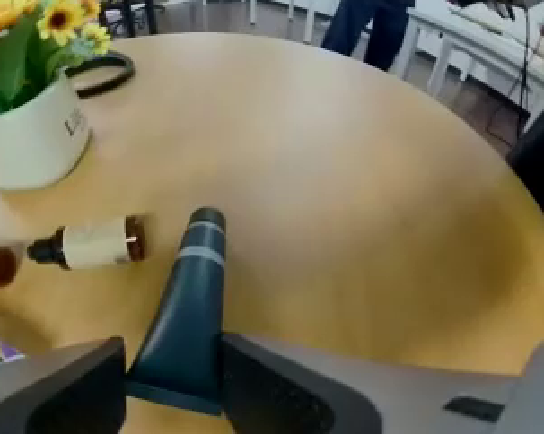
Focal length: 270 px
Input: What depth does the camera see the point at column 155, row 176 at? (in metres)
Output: Approximately 0.220 metres
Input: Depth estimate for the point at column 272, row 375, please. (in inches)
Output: Approximately 3.3 inches
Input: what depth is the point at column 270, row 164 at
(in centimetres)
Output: Approximately 25.3 centimetres
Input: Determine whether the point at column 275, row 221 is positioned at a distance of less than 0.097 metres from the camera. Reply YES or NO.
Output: NO
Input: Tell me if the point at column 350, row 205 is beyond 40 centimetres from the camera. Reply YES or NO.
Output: NO
